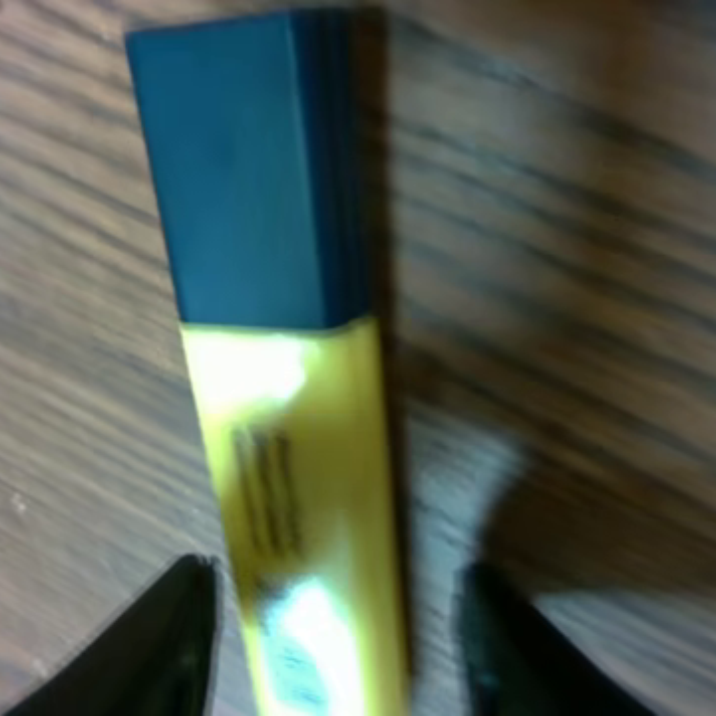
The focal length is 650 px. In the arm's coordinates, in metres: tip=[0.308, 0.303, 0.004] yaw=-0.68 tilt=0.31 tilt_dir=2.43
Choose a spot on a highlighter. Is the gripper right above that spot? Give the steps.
Highlighter: at (243, 80)
Where the gripper would land: (341, 591)
Error right in the picture: about -0.009 m
Error up in the picture: about 0.069 m
Picture right, in the arm's axes = (cos(yaw), sin(yaw)) = (cos(-0.68), sin(-0.68)) = (0.778, -0.629)
Picture up, in the arm's axes = (-sin(yaw), cos(yaw)) = (0.629, 0.778)
Move = error right * picture right + error up * picture up = -0.009 * (0.778, -0.629) + 0.069 * (0.629, 0.778) = (0.036, 0.059) m
Target = tip + move = (0.308, 0.303) + (0.036, 0.059) = (0.344, 0.362) m
Distance to move = sqrt(0.036^2 + 0.059^2) = 0.069 m
Lined up (within 0.02 m)? 0.069 >= 0.02, so no
